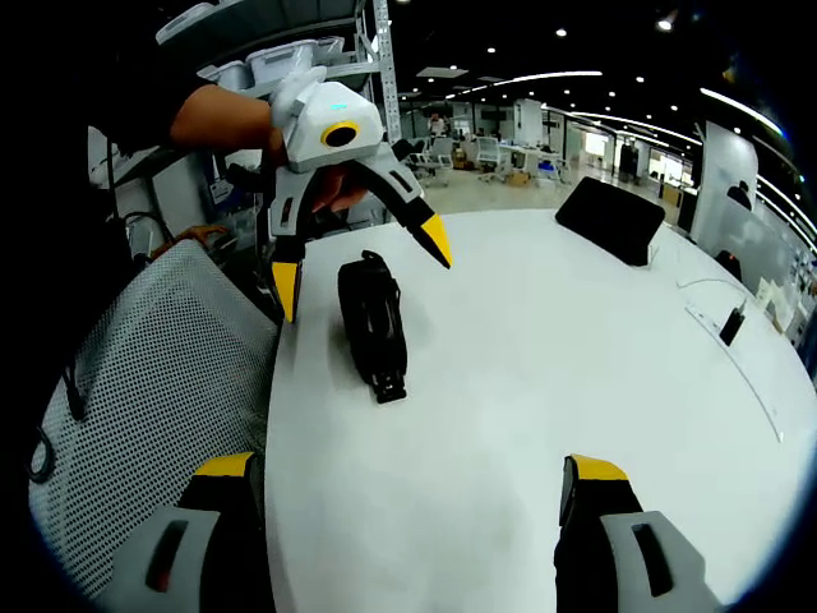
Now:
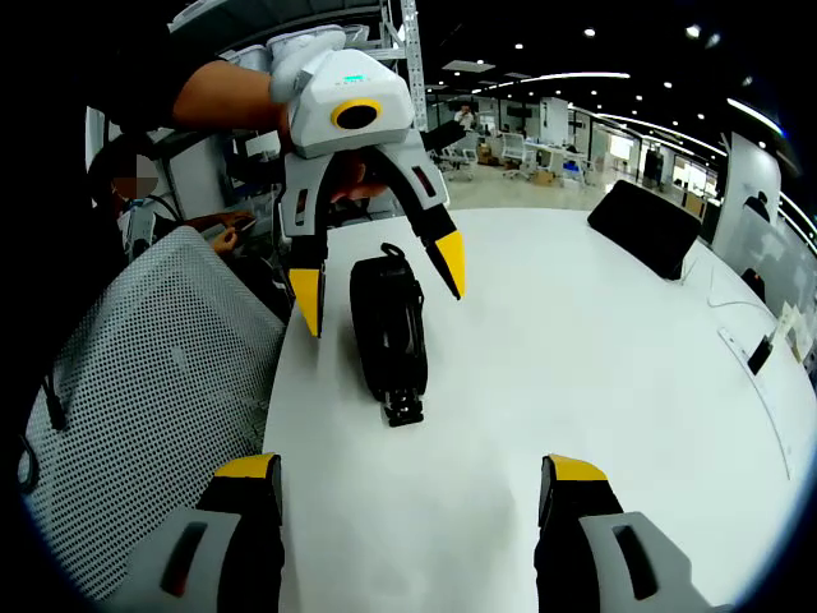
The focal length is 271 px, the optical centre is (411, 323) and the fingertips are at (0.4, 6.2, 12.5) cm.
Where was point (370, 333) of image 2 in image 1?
[357, 321]
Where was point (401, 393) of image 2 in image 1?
[386, 374]
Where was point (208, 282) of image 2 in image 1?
[209, 291]
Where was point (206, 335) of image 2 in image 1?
[208, 339]
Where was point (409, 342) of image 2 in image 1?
[389, 330]
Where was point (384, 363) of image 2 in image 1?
[370, 346]
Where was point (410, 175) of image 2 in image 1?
[388, 177]
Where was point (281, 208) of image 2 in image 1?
[270, 212]
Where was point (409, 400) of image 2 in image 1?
[393, 379]
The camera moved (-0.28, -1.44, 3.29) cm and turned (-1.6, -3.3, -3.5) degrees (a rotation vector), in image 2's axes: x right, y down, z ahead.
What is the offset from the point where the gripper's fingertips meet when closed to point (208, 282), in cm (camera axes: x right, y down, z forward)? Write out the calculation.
Match in image 1: (209, 291)
Lens distortion: noticeable, but triangulation still works here
Without the rotation = (209, 291) rotated by (1.6, 3.3, 3.5) degrees = (234, 273)
Disparity in x = 234 - 208 = 26 px
Pixels from centre = 234 - 411 = -177 px
Depth = (focal length * move right - pixels from centre * move ahead) / disparity = (271 * (-0.28) - (-177) * 3.29) / 26 = (-75.88 - (-582.33)) / 26 = 506.45 / 26 = 19.5 cm
Right of the camera ≈ -18.5 cm
Down from the camera ≈ -3.7 cm
From the fingertips = (right, down, depth) - fingertips = (-18.5, -3.7, 19.5) - (0.4, 6.2, 12.5) = (-18.9, -9.9, 7.0) cm
Between the fingers? no
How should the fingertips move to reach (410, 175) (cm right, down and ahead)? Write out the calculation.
Match in image 1: (388, 177)
Lens distortion: too large to triangulate
Depth ≈ 17.1 cm
Right of the camera ≈ 0.0 cm
Down from the camera ≈ -10.5 cm
From the fingertips = (right, down, depth) - fingertips = (0.0, -10.5, 17.1) - (0.4, 6.2, 12.5) = (-0.4, -16.7, 4.6) cm
Between the fingers? no
